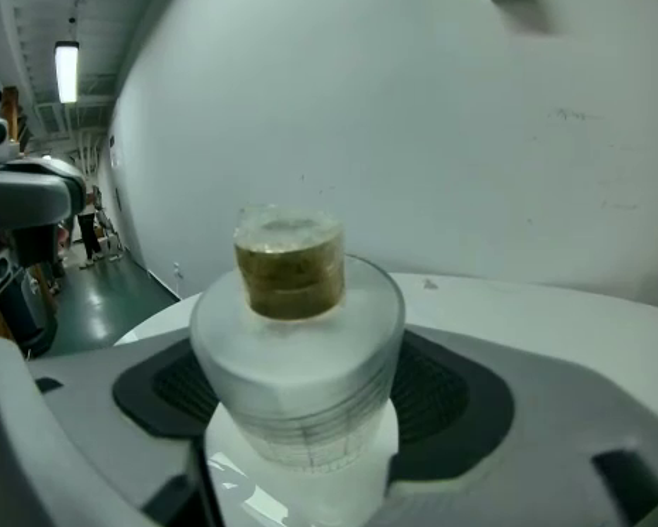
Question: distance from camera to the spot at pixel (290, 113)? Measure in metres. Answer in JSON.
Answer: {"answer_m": 0.466}

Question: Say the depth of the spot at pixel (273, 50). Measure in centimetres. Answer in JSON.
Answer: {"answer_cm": 39.7}

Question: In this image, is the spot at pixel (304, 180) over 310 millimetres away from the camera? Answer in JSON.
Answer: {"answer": true}

